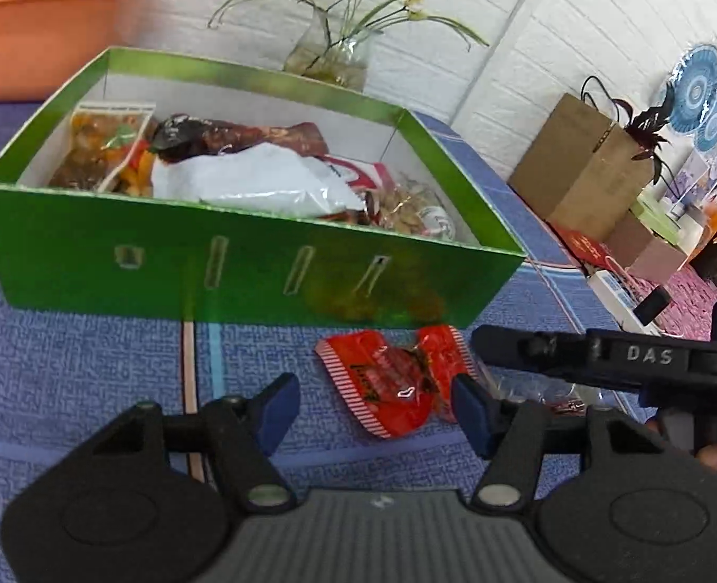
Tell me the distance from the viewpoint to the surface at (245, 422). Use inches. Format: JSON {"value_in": 3.8}
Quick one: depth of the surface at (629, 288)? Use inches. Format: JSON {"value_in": 26.8}
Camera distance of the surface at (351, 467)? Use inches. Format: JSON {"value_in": 6.4}
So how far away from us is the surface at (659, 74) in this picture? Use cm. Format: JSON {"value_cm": 64.7}
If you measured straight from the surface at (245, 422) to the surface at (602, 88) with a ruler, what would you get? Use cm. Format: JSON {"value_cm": 93.7}
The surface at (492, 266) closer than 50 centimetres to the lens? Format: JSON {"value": true}
